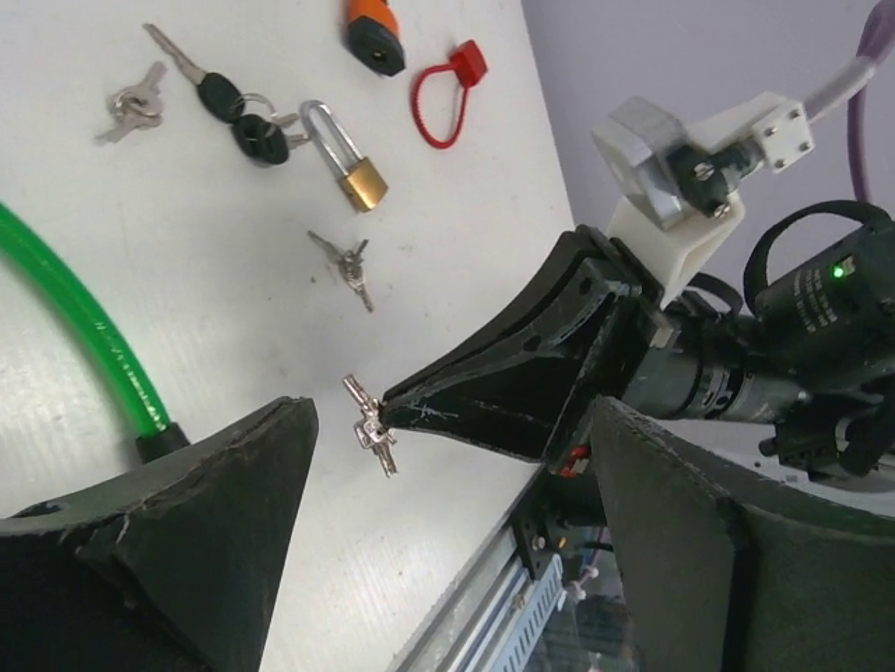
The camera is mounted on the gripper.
Starting at the middle of the photo, does the path to the key at (218, 94) head away from or towards the right border? away from
Assuming the lens faces north, is the brass padlock east or west of the key at (218, 94)? east
